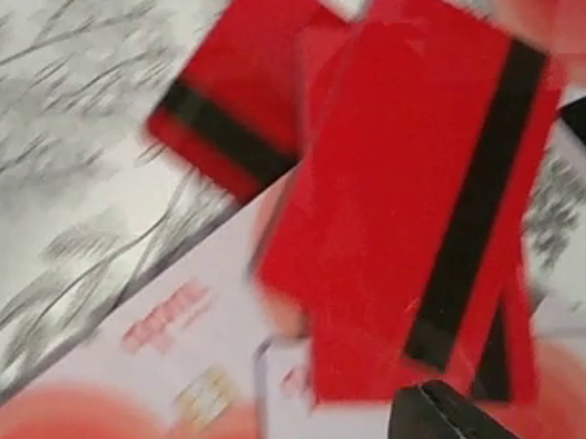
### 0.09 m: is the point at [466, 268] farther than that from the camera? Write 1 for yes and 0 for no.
1

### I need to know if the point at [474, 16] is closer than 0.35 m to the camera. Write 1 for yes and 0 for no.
1

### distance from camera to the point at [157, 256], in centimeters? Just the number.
18.0

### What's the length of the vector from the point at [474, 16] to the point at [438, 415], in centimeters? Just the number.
14.6

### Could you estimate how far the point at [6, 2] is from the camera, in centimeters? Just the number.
17.1

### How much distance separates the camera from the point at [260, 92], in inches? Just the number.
7.5

